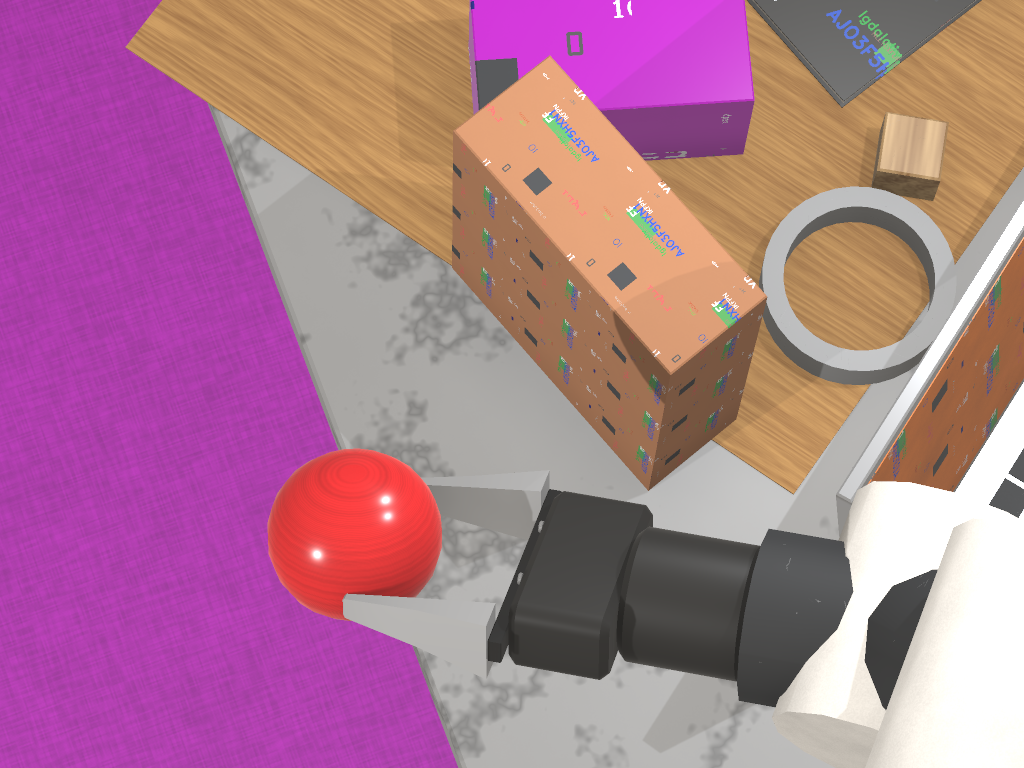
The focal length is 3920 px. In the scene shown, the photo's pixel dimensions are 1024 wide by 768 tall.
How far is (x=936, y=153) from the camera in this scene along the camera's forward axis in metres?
1.97

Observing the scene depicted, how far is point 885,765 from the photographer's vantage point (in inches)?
56.68

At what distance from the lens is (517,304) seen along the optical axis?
6.280ft

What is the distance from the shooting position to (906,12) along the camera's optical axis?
2.01 meters

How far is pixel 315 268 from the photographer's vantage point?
1.98m

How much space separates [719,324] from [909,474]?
0.12 meters

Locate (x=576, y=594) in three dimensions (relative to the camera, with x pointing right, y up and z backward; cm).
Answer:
(2.6, -8.6, -159.7)

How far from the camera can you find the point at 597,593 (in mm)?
1597

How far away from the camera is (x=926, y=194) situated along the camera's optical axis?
1987 mm

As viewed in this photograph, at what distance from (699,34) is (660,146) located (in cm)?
7.1

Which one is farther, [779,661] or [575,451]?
[575,451]

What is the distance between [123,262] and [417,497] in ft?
3.48

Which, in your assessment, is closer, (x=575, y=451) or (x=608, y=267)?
(x=608, y=267)

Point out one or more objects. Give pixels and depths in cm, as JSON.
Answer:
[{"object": "block", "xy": [910, 156], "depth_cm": 196.8}]

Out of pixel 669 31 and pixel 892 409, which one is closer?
pixel 892 409

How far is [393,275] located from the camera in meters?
1.98

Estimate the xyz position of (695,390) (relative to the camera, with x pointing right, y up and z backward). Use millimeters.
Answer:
(86, -3, -1827)

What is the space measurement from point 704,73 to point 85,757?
0.83m
